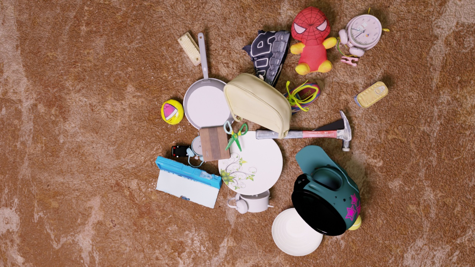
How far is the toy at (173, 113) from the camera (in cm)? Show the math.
Edge pixels: (172, 99), (172, 124)
Real span ≈ 9.4 cm
Apparent span = 124 − 99 = 25 px
Focal length ≈ 340 px
Distance = focal length × real span / apparent span = 340 × 9.4 / 25 = 127.8 cm
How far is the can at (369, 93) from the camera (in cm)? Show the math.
Edge pixels: (357, 104), (385, 85)
Real span ≈ 11.4 cm
Apparent span = √((385 − 357)² + (104 − 85)²) = 34 px
Distance = focal length × real span / apparent span = 340 × 11.4 / 34 = 114.0 cm
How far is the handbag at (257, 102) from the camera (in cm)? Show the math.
Edge pixels: (223, 89), (291, 116)
Real span ≈ 24.1 cm
Apparent span = √((291 − 223)² + (116 − 89)²) = 73 px
Distance = focal length × real span / apparent span = 340 × 24.1 / 73 = 112.2 cm
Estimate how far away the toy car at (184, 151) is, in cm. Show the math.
Edge pixels: (171, 153), (195, 153)
Real span ≈ 8.9 cm
Apparent span = 195 − 171 = 24 px
Distance = focal length × real span / apparent span = 340 × 8.9 / 24 = 126.1 cm
